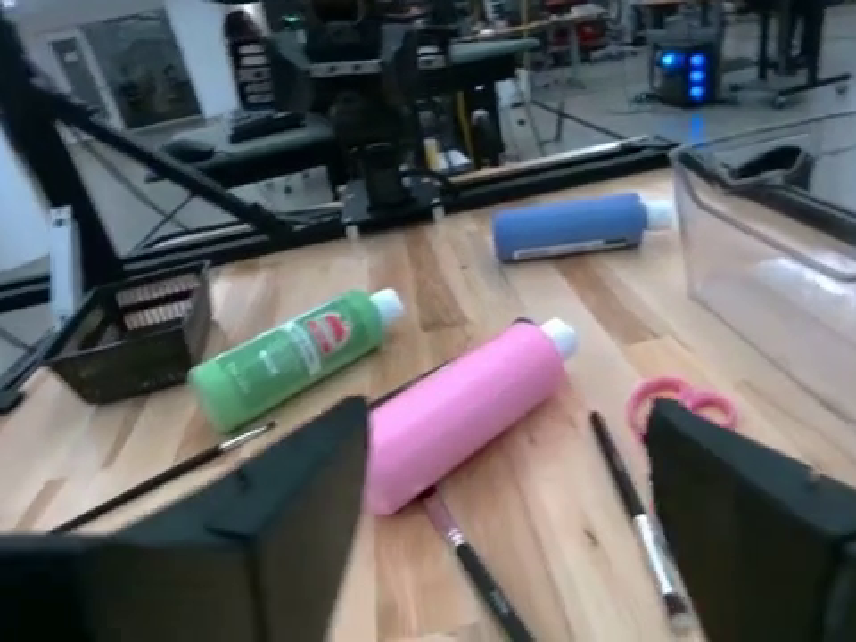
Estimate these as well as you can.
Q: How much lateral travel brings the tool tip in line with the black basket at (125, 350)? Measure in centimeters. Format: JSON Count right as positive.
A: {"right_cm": -25.4}
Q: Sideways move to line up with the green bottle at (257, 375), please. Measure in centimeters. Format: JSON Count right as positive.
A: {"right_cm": -13.9}
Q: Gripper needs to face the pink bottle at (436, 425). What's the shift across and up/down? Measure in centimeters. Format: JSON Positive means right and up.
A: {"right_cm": -1.8, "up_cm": -10.0}
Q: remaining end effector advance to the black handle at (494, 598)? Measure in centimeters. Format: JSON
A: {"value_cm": 9.3}
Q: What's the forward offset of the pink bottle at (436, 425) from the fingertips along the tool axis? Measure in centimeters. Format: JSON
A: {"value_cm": 16.7}
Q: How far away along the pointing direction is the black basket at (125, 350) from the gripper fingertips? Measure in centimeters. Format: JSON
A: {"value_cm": 30.0}
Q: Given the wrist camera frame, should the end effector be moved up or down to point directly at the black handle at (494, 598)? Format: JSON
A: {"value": "down"}
